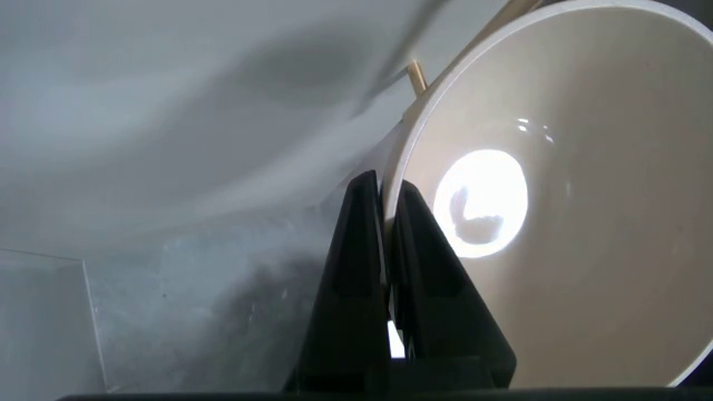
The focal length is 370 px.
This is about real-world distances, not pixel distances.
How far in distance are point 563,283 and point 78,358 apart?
67.3 centimetres

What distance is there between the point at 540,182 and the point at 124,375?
2.382 ft

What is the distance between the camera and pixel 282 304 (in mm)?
731

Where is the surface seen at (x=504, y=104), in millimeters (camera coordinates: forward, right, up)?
(163, 66, 46)

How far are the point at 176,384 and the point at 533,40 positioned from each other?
747mm

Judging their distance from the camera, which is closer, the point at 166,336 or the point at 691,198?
the point at 691,198

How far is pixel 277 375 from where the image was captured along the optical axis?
0.709 metres

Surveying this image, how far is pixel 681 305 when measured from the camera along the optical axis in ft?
0.521

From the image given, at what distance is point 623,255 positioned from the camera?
0.178 meters

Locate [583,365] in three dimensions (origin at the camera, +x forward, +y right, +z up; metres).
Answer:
(0.163, 0.103, -0.073)

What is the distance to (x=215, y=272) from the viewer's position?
698 mm

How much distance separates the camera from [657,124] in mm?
160

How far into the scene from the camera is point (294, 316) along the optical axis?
0.735m

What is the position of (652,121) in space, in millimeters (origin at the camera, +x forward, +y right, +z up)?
(161, 132, 37)

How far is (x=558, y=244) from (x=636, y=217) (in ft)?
0.120

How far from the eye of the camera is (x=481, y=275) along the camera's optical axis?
0.615 ft

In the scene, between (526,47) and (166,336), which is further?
(166,336)

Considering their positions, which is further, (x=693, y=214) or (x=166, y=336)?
(x=166, y=336)

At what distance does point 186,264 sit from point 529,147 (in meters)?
0.660

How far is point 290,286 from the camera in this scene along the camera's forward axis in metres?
0.743

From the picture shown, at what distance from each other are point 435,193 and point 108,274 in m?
0.674
